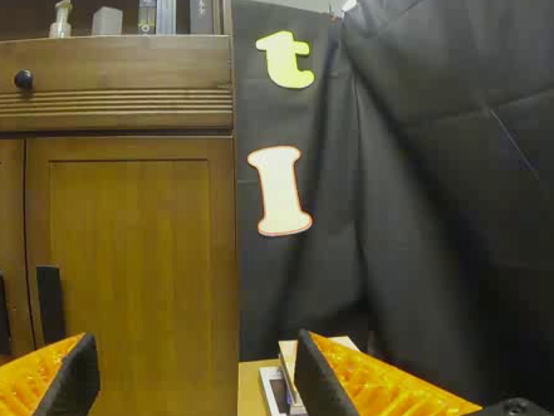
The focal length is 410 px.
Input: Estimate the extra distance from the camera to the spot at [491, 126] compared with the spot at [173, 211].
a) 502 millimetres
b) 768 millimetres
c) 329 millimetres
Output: c
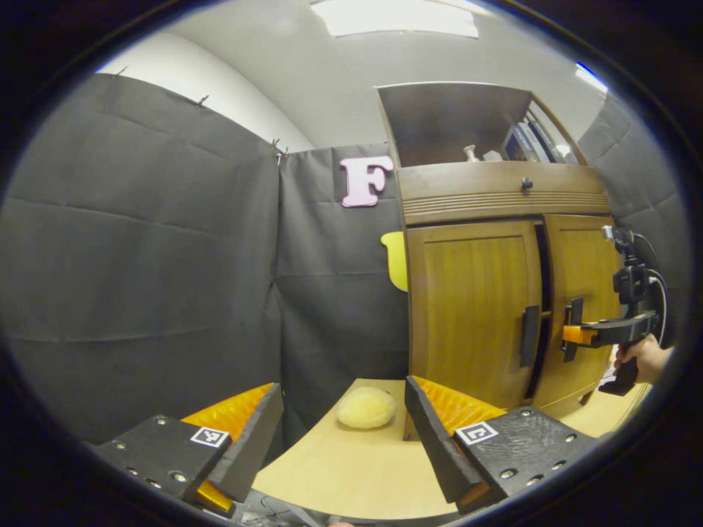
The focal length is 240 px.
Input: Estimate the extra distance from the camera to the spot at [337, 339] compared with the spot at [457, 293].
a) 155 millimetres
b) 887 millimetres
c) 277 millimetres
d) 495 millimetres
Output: d
